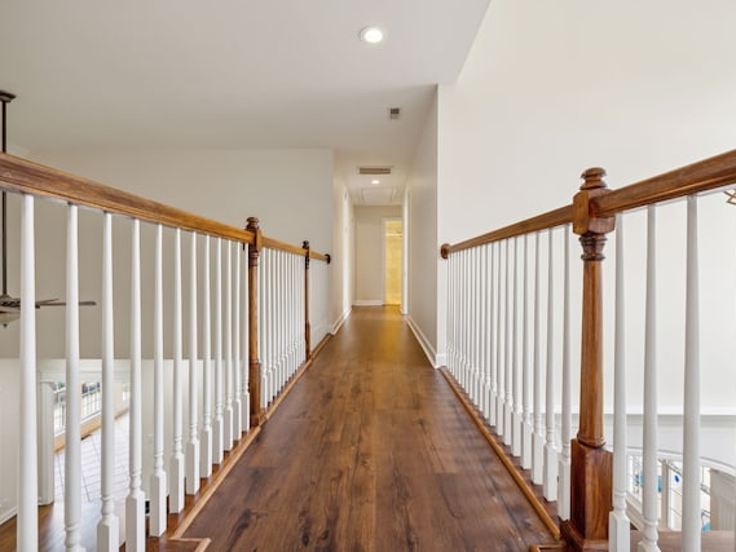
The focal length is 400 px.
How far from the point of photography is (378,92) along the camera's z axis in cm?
342

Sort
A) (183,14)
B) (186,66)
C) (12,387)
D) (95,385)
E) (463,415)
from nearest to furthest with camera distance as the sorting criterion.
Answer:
(463,415) → (183,14) → (186,66) → (12,387) → (95,385)

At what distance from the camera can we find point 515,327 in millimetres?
1513

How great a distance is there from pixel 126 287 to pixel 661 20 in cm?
596

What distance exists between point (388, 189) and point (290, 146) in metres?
2.83

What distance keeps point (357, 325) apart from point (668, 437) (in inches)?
140

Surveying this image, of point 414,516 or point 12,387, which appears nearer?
point 414,516

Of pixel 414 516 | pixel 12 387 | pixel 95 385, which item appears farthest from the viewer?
pixel 95 385

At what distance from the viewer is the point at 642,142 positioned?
3271 mm

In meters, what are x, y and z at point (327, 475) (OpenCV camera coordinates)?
(-0.14, 0.68, 1.37)

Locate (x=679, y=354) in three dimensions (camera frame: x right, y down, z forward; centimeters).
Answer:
(245, 62, 314)

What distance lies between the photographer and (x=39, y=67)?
3073mm

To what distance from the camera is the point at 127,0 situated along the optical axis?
7.64 feet

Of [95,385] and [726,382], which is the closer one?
[726,382]

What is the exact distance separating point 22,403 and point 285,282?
2.05 meters

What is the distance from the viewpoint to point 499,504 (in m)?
1.19

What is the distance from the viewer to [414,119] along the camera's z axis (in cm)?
403

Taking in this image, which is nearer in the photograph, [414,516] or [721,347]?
[414,516]

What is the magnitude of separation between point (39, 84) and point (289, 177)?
7.91 ft

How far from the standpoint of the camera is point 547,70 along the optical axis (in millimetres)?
3279

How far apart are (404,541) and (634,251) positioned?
3.10 meters

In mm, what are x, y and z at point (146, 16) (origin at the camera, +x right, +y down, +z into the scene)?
(-1349, -1586, 2464)

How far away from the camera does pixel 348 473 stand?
1.38 metres
